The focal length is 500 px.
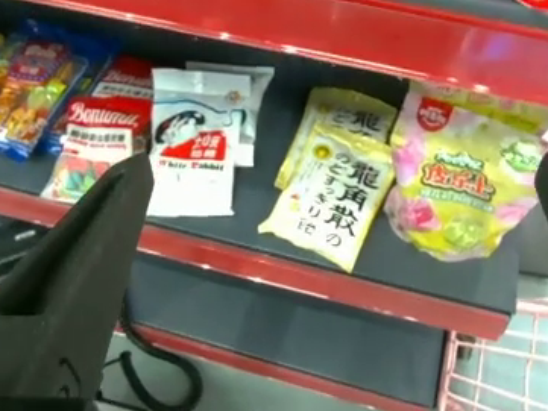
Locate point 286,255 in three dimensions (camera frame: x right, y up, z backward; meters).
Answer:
(0.016, -0.065, -0.644)

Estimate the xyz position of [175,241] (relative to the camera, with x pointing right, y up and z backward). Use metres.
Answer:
(-0.131, -0.049, -0.678)

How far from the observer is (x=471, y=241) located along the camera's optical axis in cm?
59.2

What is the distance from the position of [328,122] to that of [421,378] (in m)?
0.55

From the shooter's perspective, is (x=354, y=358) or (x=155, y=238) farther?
(x=354, y=358)

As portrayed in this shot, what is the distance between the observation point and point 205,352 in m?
1.02

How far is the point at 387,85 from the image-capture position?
2.385 feet

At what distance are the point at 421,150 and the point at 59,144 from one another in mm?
516

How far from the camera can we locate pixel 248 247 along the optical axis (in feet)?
2.15

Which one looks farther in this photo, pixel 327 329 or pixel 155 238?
pixel 327 329

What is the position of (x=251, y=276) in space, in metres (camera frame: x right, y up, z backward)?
(-0.030, -0.096, -0.676)

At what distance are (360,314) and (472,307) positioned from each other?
420mm

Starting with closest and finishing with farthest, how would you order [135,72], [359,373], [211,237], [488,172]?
[488,172] < [211,237] < [135,72] < [359,373]

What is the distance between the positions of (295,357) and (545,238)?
2.117 ft

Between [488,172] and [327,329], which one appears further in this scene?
[327,329]

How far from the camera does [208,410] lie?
3.437 feet

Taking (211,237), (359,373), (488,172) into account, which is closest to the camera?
(488,172)

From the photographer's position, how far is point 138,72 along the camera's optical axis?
80.0 cm

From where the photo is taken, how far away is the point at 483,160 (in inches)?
20.12

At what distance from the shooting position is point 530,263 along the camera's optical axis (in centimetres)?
110.2

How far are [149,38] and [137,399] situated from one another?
70.0 cm

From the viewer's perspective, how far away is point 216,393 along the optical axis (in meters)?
1.06

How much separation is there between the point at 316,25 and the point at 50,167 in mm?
558
